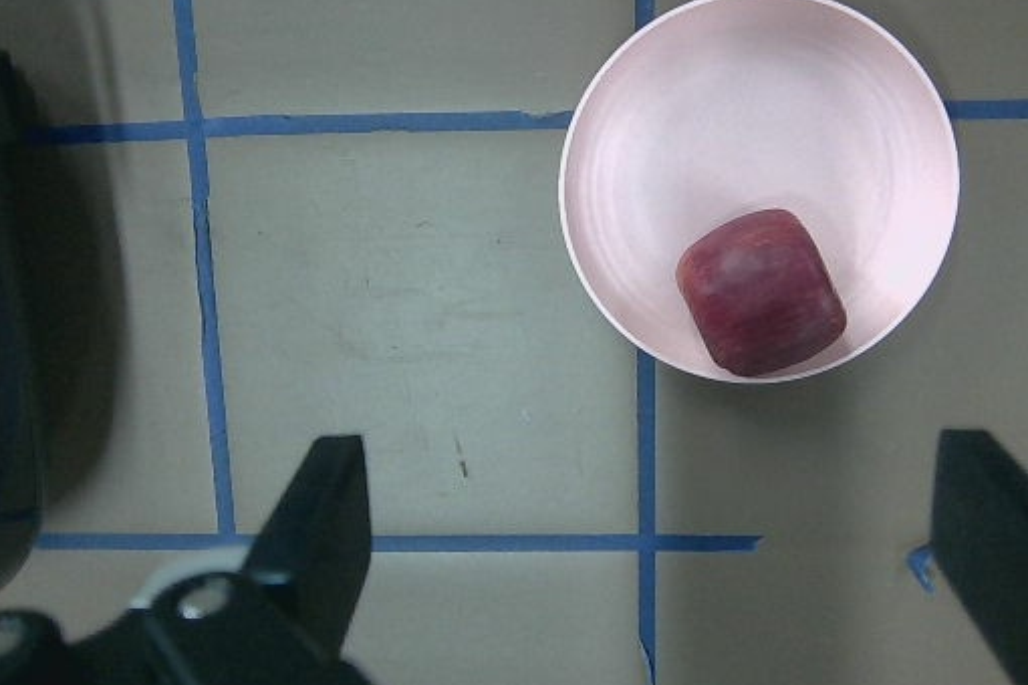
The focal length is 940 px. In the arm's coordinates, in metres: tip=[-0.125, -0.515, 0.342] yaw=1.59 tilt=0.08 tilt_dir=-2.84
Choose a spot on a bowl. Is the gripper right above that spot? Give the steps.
Bowl: at (758, 99)
Spot straight below the gripper: (631, 216)
Gap right in the image ≈ 0.065 m
Gap up in the image ≈ 0.060 m
Image right, in the arm's axes = (cos(yaw), sin(yaw)) = (cos(1.59), sin(1.59)) = (-0.019, 1.000)
Image up, in the arm's axes = (-sin(yaw), cos(yaw)) = (-1.000, -0.019)
Move = gap right · image right + gap up · image up = 0.065 · (-0.019, 1.000) + 0.060 · (-1.000, -0.019) = (-0.061, 0.064) m
Target = tip + move = (-0.125, -0.515) + (-0.061, 0.064) = (-0.186, -0.451) m
Distance to move = √((-0.061)² + 0.064²) = 0.088 m
Lined up (within 0.02 m)? 0.088 ≥ 0.02, so no
